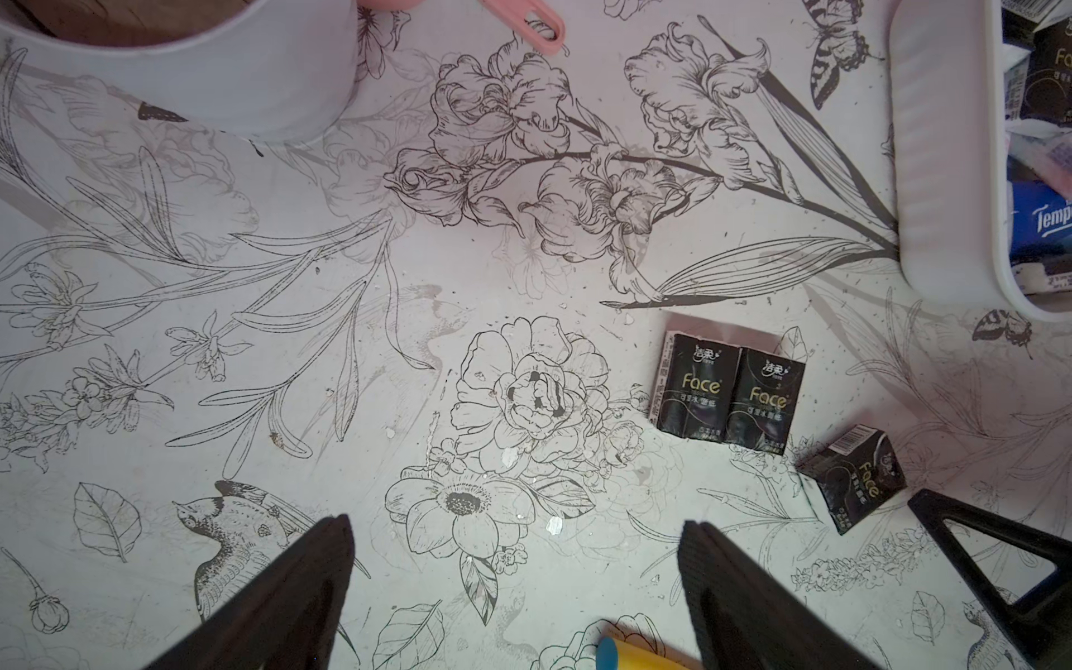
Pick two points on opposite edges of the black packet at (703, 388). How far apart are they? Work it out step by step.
Actual span ≈ 4.9 cm
Opposite edges: (656, 379), (731, 394)
Span in pixels = √((731 - 656)² + (394 - 379)²) = 76 px
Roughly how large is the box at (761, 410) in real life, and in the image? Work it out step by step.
Actual span ≈ 5.9 cm
Opposite edges: (753, 448), (774, 355)
Span in pixels = √((774 - 753)² + (448 - 355)²) = 95 px
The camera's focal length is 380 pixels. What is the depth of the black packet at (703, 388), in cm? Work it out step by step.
Depth = focal length · actual span / span in pixels = 380 · 4.9 / 76 = 24.5 cm
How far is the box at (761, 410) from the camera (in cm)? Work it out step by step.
Depth = focal length · actual span / span in pixels = 380 · 5.9 / 95 = 23.6 cm
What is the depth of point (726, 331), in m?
0.269
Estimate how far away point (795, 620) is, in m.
0.063
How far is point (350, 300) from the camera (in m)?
0.231
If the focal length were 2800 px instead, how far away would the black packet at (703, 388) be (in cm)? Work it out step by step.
Depth = focal length · actual span / span in pixels = 2800 · 4.9 / 76 = 180.5 cm
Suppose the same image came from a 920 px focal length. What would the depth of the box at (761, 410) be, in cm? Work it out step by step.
Depth = focal length · actual span / span in pixels = 920 · 5.9 / 95 = 57.1 cm
